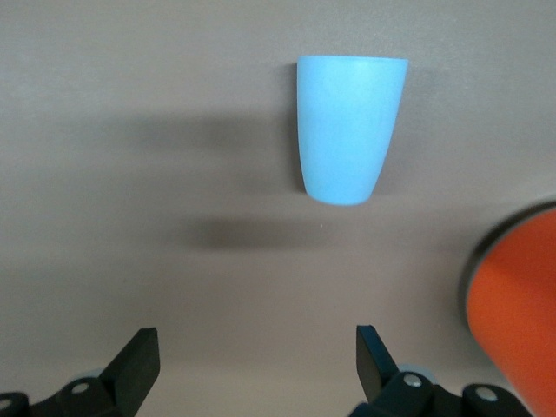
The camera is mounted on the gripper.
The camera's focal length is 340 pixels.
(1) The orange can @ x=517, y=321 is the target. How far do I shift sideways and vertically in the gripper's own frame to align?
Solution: Right: 188 mm and down: 33 mm.
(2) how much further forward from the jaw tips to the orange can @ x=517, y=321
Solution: 79 mm.
